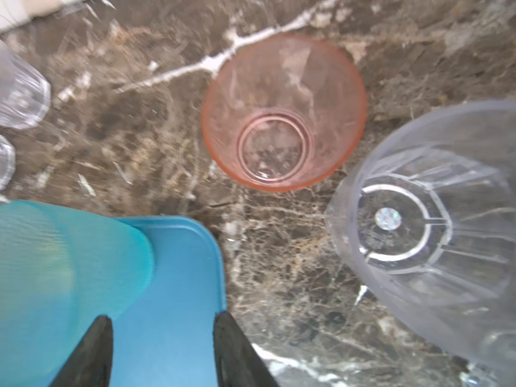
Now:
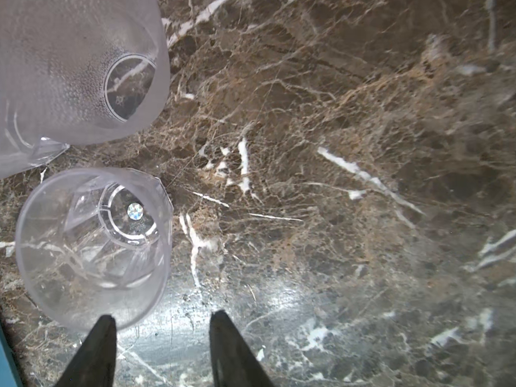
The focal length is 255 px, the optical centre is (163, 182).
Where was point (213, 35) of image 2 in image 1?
out of view
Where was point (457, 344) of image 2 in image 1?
out of view
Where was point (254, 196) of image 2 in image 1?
out of view
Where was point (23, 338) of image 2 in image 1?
out of view
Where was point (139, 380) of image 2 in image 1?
out of view
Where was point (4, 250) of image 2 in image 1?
[267, 364]
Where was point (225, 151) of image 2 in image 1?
out of view
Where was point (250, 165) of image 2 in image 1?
out of view
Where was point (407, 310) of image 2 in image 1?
out of view
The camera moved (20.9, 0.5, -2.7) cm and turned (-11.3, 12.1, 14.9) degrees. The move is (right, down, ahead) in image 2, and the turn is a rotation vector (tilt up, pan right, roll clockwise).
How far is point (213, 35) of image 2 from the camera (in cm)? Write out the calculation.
Same point in image 1: out of view, so can't triangulate
Depth ≈ 18.8 cm
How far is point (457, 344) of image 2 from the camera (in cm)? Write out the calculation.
Same point in image 1: out of view, so can't triangulate
Depth ≈ 19.1 cm
